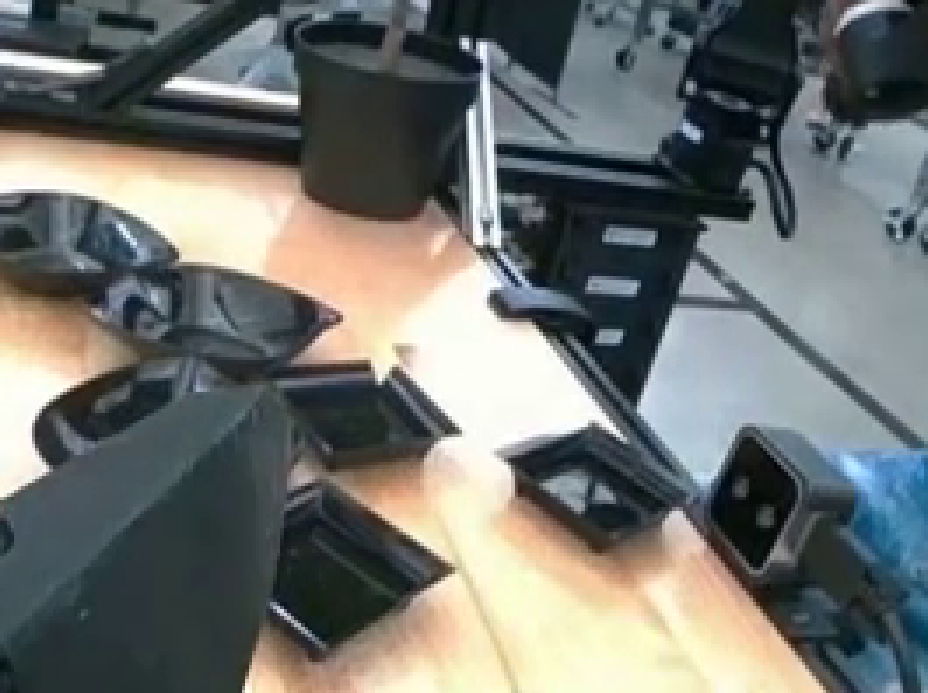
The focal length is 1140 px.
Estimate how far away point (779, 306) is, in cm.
263.2
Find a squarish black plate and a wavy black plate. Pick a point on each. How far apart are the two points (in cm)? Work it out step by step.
Squarish black plate: pixel (190, 309), depth ≈ 47.8 cm
Wavy black plate: pixel (57, 243), depth ≈ 51.2 cm
Offset in the image plane ≈ 7.5 cm
Depth offset = 51.2 - 47.8 = 3.4 cm
Total distance = √(offset in the image plane² + depth offset²) = √(7.5² + 3.4²) = 8.2 cm
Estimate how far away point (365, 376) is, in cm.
47.6
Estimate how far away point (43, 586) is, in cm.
6.5
